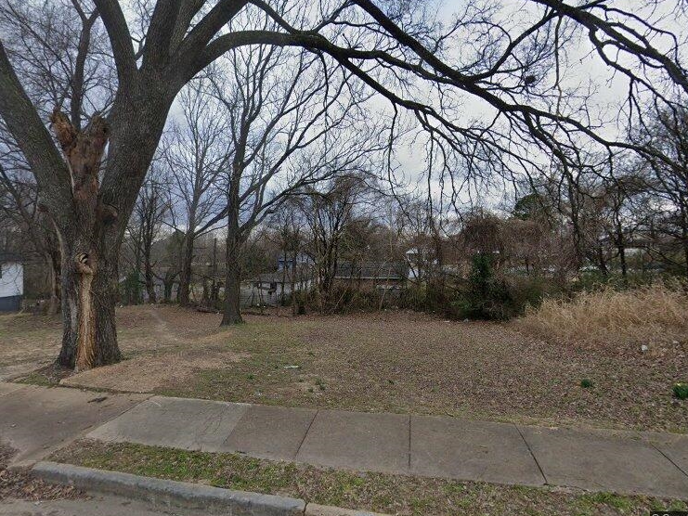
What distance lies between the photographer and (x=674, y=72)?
4850 millimetres

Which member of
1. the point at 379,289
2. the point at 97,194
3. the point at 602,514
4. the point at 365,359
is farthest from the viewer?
the point at 379,289

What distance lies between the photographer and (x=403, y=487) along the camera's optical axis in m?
3.07

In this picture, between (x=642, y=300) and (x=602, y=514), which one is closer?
(x=602, y=514)

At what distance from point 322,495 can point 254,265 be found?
19.8 meters

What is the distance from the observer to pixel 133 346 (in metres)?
9.29

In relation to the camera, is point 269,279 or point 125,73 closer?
point 125,73

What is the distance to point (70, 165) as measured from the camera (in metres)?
5.71

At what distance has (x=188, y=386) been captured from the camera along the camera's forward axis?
5287 millimetres

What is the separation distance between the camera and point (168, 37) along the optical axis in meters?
5.81

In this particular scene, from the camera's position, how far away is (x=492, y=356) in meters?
7.59

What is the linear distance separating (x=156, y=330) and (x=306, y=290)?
27.1ft

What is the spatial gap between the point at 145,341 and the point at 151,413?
6.90 m

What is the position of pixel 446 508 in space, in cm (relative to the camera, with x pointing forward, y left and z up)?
(284, -72, -176)

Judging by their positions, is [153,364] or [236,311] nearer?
[153,364]

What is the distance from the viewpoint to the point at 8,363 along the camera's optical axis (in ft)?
23.8

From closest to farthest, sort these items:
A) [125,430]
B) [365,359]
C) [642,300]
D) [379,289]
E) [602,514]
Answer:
[602,514]
[125,430]
[365,359]
[642,300]
[379,289]

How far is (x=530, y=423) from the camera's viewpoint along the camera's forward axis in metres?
4.22

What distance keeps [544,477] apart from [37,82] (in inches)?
725

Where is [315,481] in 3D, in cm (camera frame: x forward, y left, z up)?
(315, 23, -175)

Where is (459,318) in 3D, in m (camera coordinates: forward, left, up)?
(16.39, -4.68, -2.48)

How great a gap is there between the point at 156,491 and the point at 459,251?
611 inches

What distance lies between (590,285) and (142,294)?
93.3 feet
